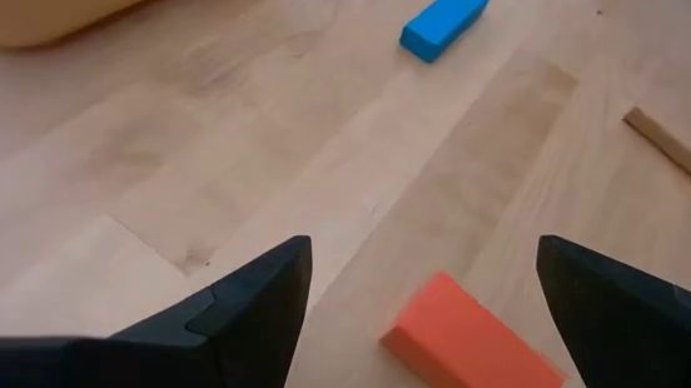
[request] To make the orange-red block near (451, 341) as far from the camera as the blue brick near (446, 19), which way would the orange-red block near (451, 341) need to move, away from the camera or toward the camera?
Options: away from the camera | toward the camera
[reply] away from the camera
[request] A scan reads the image's pixels row by row starting from the bottom. Which does it reach first, the orange-red block near (451, 341) or the blue brick near (446, 19)?
Options: the orange-red block | the blue brick
[reply] the orange-red block
[request] To move the orange-red block near (451, 341) farther from the middle of the picture, which way would it have to go, left or right?
Options: left | right
[reply] right
[request] Comparing closeness to the camera, which of these claims is a mistake: the orange-red block near (451, 341) is nearer or the blue brick near (446, 19) is nearer?
Options: the blue brick is nearer | the orange-red block is nearer
[reply] the blue brick is nearer
[request] Suppose you tipped the photo onto its side so its top edge faced right. Which of the blue brick near (446, 19) or the orange-red block near (451, 341) would sit nearer the left edge?
Options: the orange-red block | the blue brick
[reply] the orange-red block
[request] If you stood in front of the camera looking at it, would the orange-red block near (451, 341) be on your left?
Options: yes | no
[reply] yes
